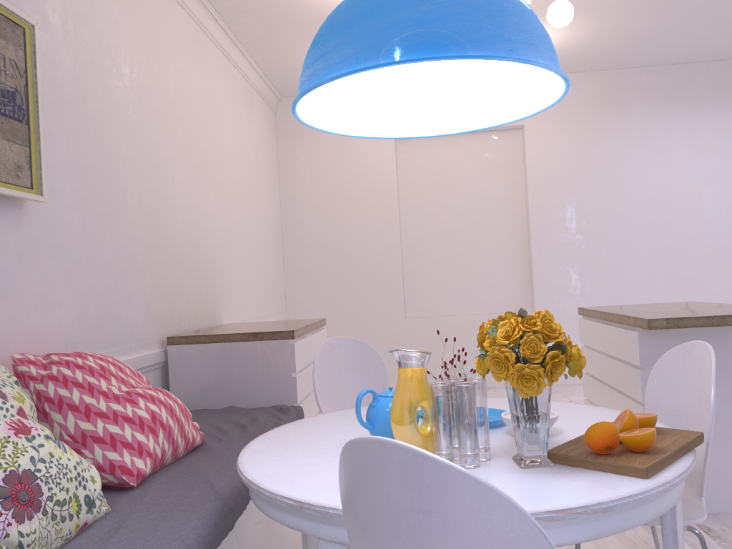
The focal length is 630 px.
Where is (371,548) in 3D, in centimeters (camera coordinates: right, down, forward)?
(1, 39, 90)

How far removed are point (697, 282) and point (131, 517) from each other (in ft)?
18.4

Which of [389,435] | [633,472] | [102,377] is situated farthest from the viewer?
[102,377]

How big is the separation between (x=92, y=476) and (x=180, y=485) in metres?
0.35

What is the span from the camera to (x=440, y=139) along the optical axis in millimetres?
6219

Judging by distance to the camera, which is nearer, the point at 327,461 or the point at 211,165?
the point at 327,461

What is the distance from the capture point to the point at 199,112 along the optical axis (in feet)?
13.2

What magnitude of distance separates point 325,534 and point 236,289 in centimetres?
348

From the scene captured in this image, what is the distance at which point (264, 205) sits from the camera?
559 cm

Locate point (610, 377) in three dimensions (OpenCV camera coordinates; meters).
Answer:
(1.22, 0.51, 3.16)

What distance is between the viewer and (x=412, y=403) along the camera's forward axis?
1.45 metres

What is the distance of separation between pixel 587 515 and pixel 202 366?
238cm

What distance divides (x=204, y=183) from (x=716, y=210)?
15.2 feet

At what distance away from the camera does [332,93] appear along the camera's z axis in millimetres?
1472

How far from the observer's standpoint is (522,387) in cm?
133

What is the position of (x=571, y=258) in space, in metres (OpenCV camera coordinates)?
(1.93, -0.15, 5.96)

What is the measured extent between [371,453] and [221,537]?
37.7 inches

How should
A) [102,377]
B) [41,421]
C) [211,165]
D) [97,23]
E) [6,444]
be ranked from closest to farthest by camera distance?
[6,444]
[41,421]
[102,377]
[97,23]
[211,165]

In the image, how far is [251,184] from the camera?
5.20m

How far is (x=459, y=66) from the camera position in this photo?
1.52 m

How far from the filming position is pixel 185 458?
220 cm

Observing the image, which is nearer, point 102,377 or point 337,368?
point 102,377

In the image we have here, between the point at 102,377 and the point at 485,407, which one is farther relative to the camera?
the point at 102,377
